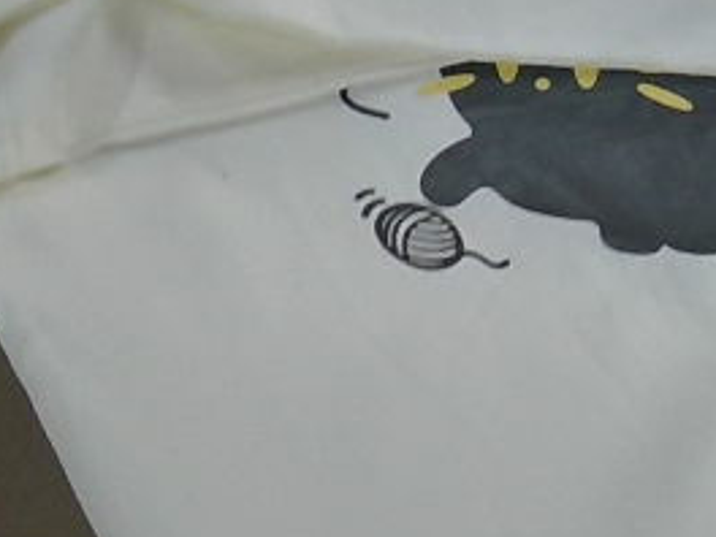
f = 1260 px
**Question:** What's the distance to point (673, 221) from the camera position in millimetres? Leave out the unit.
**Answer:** 440

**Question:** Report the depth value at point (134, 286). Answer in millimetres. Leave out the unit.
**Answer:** 378

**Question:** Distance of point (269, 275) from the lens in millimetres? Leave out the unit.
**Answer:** 385

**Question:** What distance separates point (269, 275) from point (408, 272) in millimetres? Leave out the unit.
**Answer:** 44

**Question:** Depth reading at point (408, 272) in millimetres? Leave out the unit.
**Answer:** 396

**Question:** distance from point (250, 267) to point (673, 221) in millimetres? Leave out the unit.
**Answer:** 153

